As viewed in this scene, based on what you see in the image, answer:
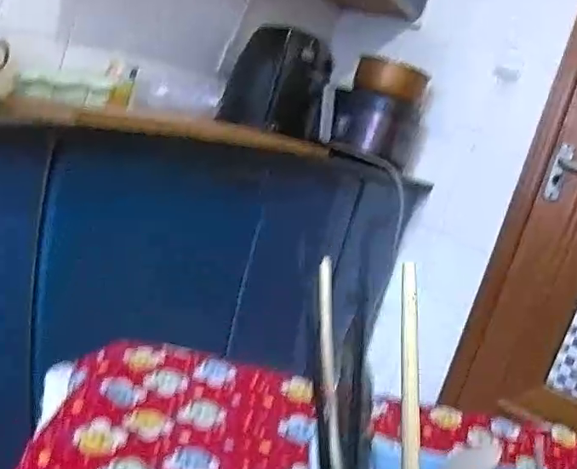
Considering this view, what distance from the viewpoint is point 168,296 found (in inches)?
34.65

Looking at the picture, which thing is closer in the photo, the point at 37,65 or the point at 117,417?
the point at 117,417

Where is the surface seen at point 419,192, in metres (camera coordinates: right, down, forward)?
(0.402, -0.138, 1.628)

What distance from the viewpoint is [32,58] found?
100.4cm

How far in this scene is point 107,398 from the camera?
40.4cm

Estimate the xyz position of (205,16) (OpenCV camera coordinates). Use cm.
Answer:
(-24.9, -60.2, 134.7)

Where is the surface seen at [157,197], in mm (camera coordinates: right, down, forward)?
(-201, -64, 790)

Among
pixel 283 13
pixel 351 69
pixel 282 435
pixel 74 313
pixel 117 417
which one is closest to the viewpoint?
pixel 117 417

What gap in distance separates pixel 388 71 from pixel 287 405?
1.229 metres

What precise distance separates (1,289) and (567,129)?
1.455 m

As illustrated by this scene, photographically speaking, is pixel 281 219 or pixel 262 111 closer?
pixel 281 219

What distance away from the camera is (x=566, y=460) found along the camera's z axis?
1.510 ft

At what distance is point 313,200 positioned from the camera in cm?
115.3

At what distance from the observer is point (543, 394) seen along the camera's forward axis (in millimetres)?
1411

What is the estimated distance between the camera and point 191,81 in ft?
4.594

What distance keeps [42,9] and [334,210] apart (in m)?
0.835

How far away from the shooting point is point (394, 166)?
1527mm

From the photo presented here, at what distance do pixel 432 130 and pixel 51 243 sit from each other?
127.3 centimetres

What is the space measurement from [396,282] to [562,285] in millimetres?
534

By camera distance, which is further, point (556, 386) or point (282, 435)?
point (556, 386)

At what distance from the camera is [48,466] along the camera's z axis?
1.004ft

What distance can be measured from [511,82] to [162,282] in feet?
3.951

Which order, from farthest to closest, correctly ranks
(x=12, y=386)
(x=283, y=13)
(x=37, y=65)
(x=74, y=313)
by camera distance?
(x=283, y=13)
(x=37, y=65)
(x=74, y=313)
(x=12, y=386)
